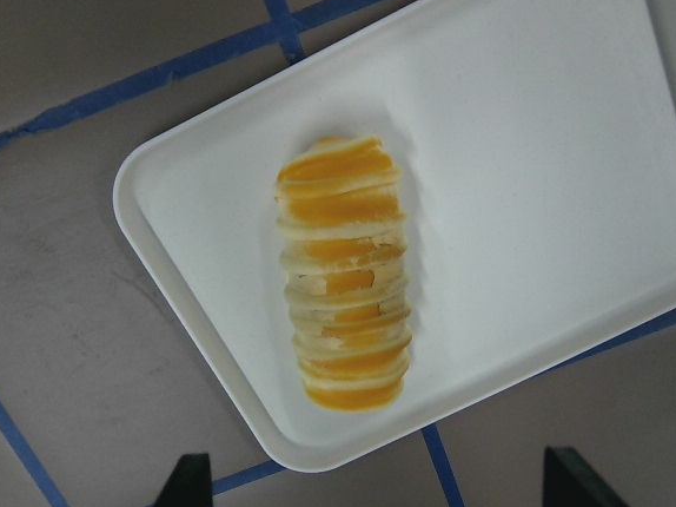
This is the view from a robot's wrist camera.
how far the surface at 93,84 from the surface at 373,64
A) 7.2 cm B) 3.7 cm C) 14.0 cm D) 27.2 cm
C) 14.0 cm
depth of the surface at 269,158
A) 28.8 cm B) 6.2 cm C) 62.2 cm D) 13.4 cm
A) 28.8 cm
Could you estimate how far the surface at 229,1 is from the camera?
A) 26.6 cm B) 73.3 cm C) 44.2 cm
A) 26.6 cm
